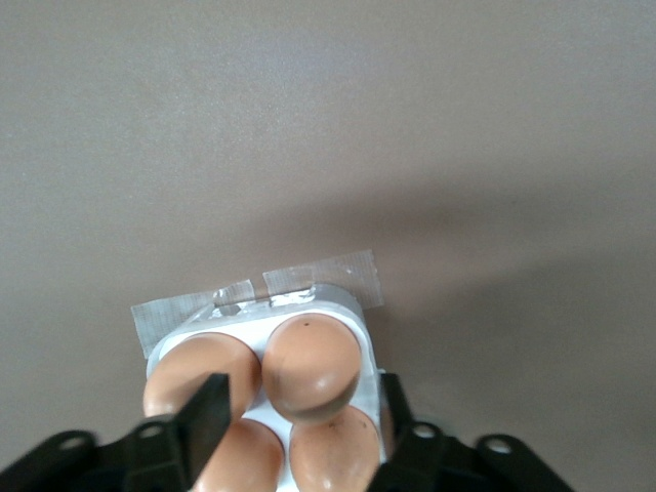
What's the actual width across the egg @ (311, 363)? 4.0 cm
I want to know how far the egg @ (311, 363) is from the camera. 15.6 cm
